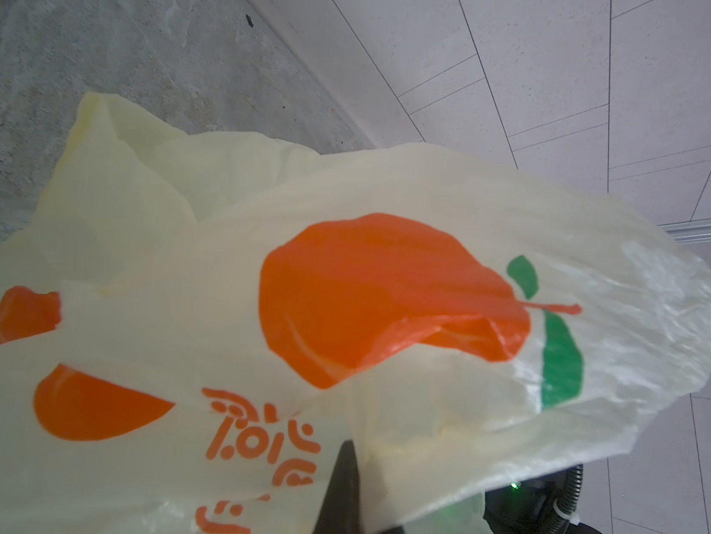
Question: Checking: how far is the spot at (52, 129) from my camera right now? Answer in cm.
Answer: 21.4 centimeters

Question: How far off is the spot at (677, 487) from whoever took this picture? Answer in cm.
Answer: 70.0 centimeters

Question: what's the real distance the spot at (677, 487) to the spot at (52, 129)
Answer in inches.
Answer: 49.7 inches

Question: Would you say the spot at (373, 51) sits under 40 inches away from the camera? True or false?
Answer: true

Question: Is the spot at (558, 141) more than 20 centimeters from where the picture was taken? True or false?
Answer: true

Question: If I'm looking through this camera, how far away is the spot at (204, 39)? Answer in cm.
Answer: 30.8 centimeters

